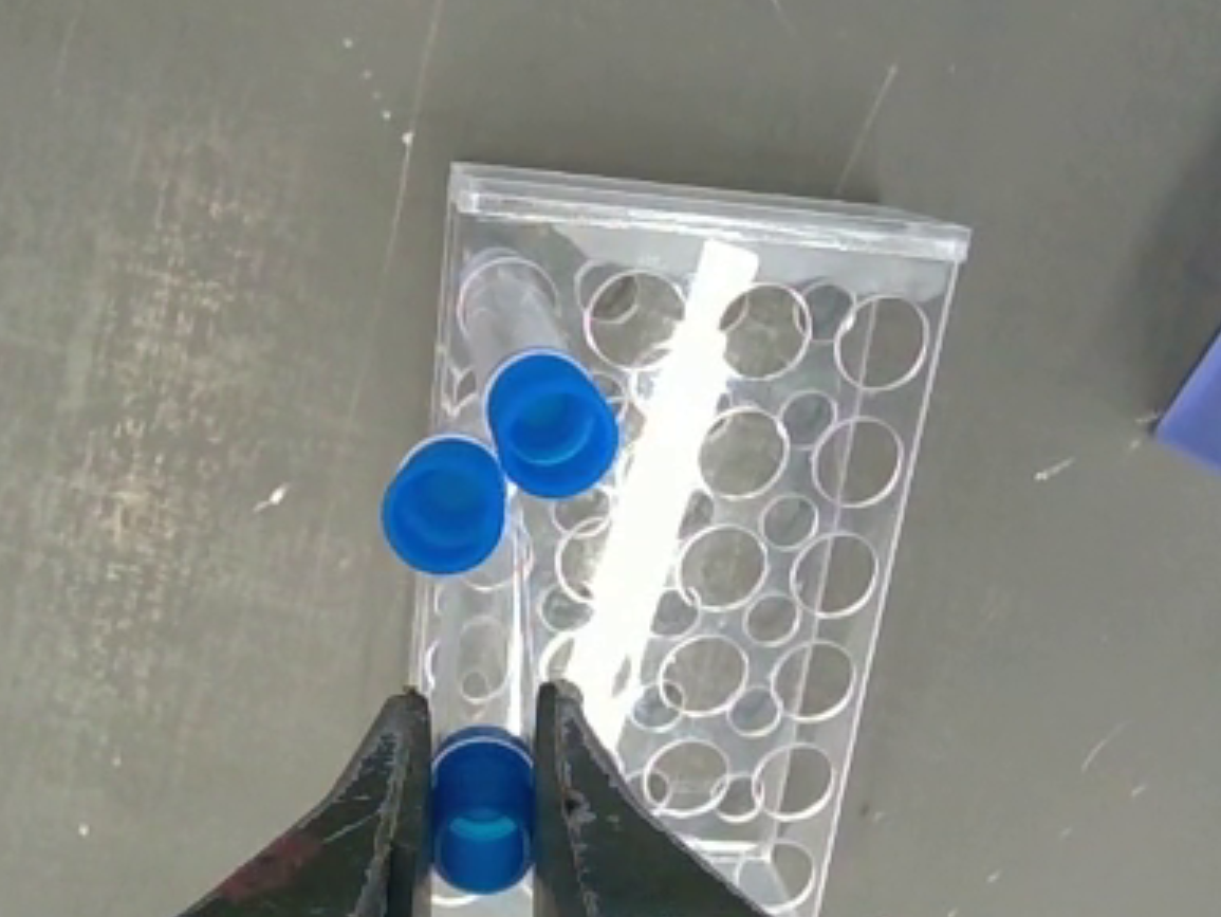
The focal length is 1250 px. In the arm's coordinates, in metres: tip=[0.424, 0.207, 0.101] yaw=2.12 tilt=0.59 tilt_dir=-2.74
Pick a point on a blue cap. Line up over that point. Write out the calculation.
Blue cap: at (483, 798)
Going straight down, the gripper lands at: (491, 724)
Error right in the image ≈ -0.003 m
Error up in the image ≈ 0.002 m
Image right, in the arm's axes = (cos(yaw), sin(yaw)) = (cos(2.12), sin(2.12)) = (-0.522, 0.853)
Image up, in the arm's axes = (-sin(yaw), cos(yaw)) = (-0.853, -0.522)
Move = error right · image right + error up · image up = -0.003 · (-0.522, 0.853) + 0.002 · (-0.853, -0.522) = (0.000, -0.004) m
Target = tip + move = (0.424, 0.207) + (0.000, -0.004) = (0.424, 0.203) m
Length of the move = √(0.000² + (-0.004)²) = 0.004 m
Lined up already (within 0.02 m)? 0.004 < 0.02, so yes
